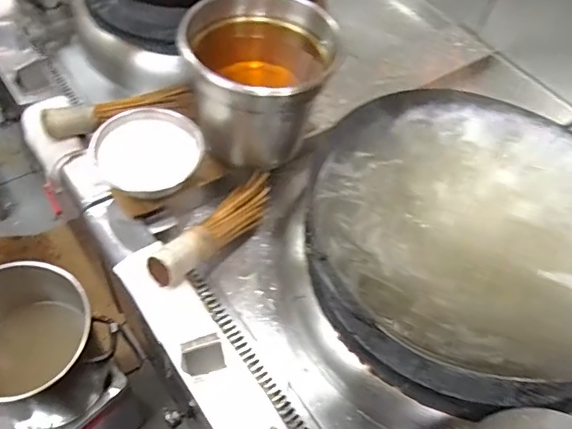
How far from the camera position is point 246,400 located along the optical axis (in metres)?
0.603

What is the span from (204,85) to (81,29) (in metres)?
0.441

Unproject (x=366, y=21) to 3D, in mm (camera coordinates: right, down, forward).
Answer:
(175, -426, 1164)

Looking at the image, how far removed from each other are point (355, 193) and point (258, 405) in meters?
0.306

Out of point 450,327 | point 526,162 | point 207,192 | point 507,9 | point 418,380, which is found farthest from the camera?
point 507,9

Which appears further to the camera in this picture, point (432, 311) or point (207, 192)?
point (207, 192)

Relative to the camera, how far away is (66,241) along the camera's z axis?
5.130 ft

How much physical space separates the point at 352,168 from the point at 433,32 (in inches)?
24.89

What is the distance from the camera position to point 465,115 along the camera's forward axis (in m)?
0.748

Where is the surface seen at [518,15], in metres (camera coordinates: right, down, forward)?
(0.499, -0.423, 1.158)

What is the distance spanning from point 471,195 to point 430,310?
199 mm

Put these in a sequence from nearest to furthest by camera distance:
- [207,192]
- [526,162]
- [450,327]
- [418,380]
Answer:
1. [450,327]
2. [418,380]
3. [526,162]
4. [207,192]

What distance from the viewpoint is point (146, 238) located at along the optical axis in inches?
29.96

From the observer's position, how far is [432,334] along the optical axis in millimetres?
508

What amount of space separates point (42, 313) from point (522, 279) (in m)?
0.918

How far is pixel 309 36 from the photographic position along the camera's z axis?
76.4 cm

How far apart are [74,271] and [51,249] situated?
10.6cm

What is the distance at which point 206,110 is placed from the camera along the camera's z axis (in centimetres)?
77.4

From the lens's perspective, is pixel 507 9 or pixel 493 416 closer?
pixel 493 416

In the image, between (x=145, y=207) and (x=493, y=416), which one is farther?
(x=145, y=207)

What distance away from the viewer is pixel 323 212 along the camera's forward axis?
60.6cm

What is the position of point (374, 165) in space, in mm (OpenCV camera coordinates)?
(117, -62, 670)

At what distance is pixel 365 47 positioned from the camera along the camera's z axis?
1098mm
